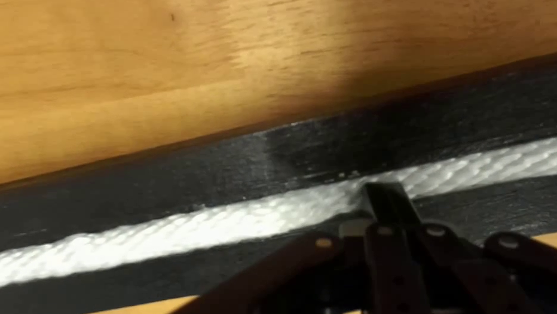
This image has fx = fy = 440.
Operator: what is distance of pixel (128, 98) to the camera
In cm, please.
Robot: Pixel (128, 98) lies at roughly 22.8 centimeters from the camera.
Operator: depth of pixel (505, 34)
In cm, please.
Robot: Seen from the camera, pixel (505, 34) lies at a depth of 18.9 centimeters.
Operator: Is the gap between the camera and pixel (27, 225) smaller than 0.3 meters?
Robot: yes
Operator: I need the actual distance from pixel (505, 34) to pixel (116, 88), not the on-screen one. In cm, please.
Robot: The 3D distance between pixel (505, 34) and pixel (116, 88) comes to 18.6 centimeters.
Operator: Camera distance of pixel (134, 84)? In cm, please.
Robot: Pixel (134, 84) lies at roughly 22.5 centimeters from the camera.
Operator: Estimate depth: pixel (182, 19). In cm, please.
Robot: Looking through the camera, pixel (182, 19) is about 20.9 centimeters away.
